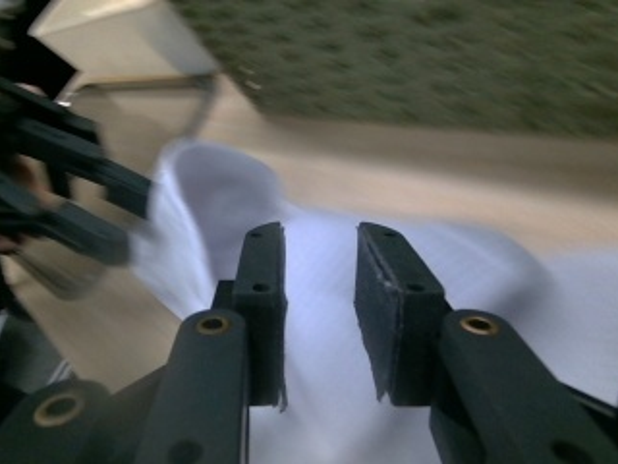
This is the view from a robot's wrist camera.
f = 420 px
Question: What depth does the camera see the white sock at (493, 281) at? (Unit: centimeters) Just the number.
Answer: 15.3

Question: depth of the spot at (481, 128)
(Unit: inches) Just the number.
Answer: 7.2

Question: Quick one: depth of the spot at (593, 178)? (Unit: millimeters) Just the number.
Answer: 154

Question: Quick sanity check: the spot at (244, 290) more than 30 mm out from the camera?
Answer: Yes

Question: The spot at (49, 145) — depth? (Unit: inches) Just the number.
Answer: 8.5

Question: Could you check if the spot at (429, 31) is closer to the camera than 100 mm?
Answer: No

